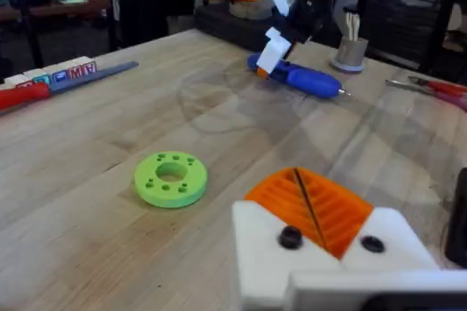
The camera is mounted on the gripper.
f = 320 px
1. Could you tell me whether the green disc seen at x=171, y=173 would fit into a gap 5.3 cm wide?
No
